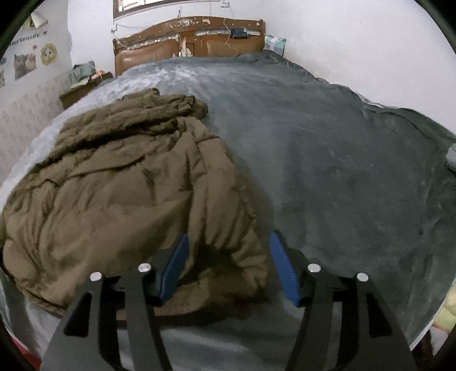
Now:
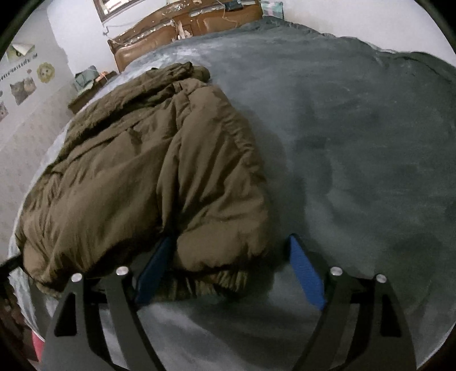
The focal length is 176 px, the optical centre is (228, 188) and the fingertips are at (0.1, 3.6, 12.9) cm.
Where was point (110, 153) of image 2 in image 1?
[124, 190]
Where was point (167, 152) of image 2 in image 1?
[190, 211]
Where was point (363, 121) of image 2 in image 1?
[342, 186]
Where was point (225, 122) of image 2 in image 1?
[240, 191]
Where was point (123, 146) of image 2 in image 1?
[139, 187]
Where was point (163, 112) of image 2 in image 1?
[175, 159]
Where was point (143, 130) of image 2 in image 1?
[155, 171]
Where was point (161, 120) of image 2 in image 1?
[174, 168]
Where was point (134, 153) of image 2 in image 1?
[151, 197]
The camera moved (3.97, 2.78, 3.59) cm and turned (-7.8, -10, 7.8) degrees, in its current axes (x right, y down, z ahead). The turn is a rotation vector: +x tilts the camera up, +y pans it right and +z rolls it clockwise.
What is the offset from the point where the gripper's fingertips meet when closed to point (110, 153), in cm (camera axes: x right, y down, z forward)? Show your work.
Match in image 1: (124, 190)
Lens distortion: too large to triangulate
Depth by eye ~ 15.9 cm
Right of the camera ~ -13.0 cm
Down from the camera ~ -3.9 cm
From the fingertips = (right, down, depth) - fingertips = (-13.0, -3.9, 15.9) - (0.1, 3.6, 12.9) = (-13.1, -7.5, 3.0) cm
Is that point where the fingertips would close? no
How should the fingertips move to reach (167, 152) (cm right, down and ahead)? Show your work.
Match in image 1: (190, 211)
Lens distortion: small
Without the rotation = (190, 211) rotated by (7.8, 10, -7.8) degrees = (223, 189)
Parallax in x = 223 - 167 = 56 px
Pixels from centre = 223 - 228 = -5 px
Depth = (focal length * move right - pixels from centre * move ahead) / parallax = (176 * 3.97 - (-5) * 3.59) / 56 = (698.72 - (-17.95)) / 56 = 716.67 / 56 = 12.8 cm
Right of the camera ~ -4.8 cm
Down from the camera ~ -2.8 cm
From the fingertips = (right, down, depth) - fingertips = (-4.8, -2.8, 12.8) - (0.1, 3.6, 12.9) = (-4.9, -6.4, -0.1) cm
Is that point where the fingertips would close? no
